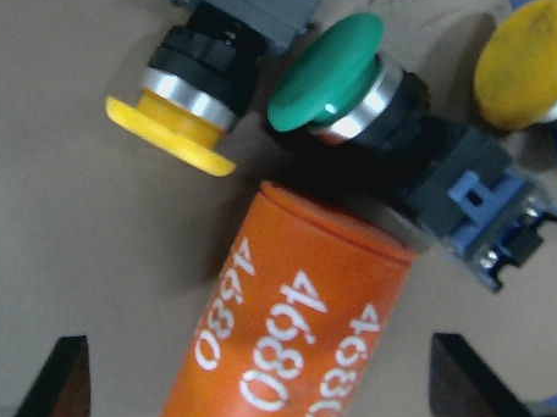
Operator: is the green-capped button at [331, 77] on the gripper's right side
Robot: Yes
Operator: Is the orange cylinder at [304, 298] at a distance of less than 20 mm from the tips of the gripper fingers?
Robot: No
